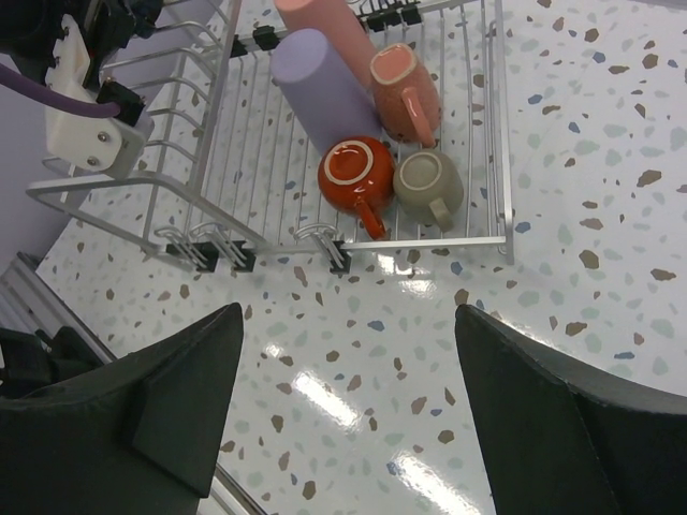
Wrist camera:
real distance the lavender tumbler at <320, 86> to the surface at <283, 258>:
22 cm
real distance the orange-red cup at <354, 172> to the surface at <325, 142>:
7 cm
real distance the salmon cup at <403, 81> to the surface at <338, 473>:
40 cm
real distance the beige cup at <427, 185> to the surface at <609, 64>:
27 cm
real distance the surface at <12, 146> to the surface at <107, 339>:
33 cm
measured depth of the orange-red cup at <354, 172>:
41 cm
